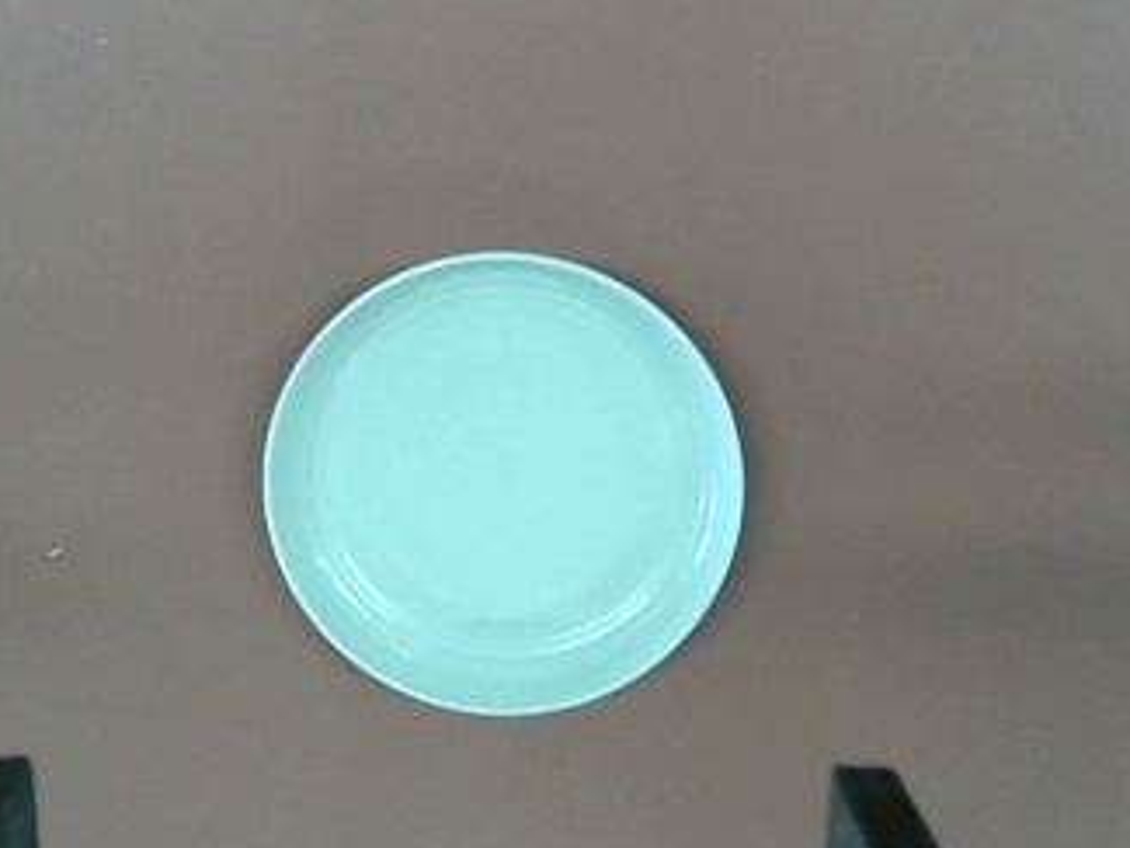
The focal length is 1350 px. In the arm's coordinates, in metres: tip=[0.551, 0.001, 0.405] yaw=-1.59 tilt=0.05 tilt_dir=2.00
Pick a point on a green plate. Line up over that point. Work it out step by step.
Green plate: at (502, 481)
Where the gripper would land: (542, 319)
Gap right in the picture ≈ -0.019 m
Gap up in the picture ≈ -0.070 m
Picture right, in the arm's axes = (cos(yaw), sin(yaw)) = (cos(-1.59), sin(-1.59)) = (-0.019, -1.000)
Picture up, in the arm's axes = (-sin(yaw), cos(yaw)) = (1.000, -0.019)
Move = gap right × picture right + gap up × picture up = -0.019 × (-0.019, -1.000) + (-0.070) × (1.000, -0.019) = (-0.070, 0.020) m
New position = tip + move = (0.551, 0.001) + (-0.070, 0.020) = (0.481, 0.021) m
Length of the move = √((-0.070)² + 0.020²) = 0.073 m
Lined up already (within 0.02 m)? 0.073 ≥ 0.02, so no
